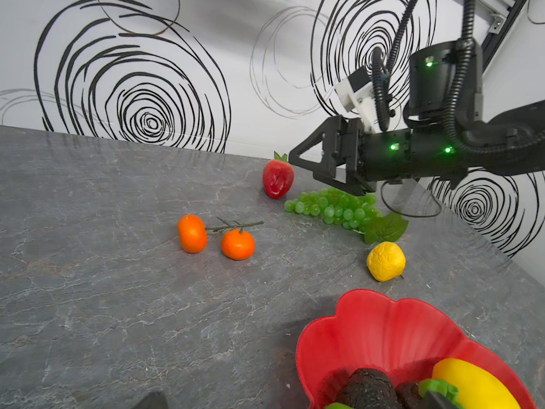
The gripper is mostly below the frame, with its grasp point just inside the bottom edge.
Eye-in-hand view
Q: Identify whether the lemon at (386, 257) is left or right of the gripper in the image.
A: I'm going with right.
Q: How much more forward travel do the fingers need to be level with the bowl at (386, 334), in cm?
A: 17.9 cm.
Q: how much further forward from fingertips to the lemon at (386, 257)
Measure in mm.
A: Around 291 mm forward.
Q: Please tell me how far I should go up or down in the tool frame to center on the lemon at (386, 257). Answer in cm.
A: You'd move 11.1 cm down.
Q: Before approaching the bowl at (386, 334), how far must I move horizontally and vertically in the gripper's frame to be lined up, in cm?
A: Move the gripper 10.6 cm right and 14.2 cm down.
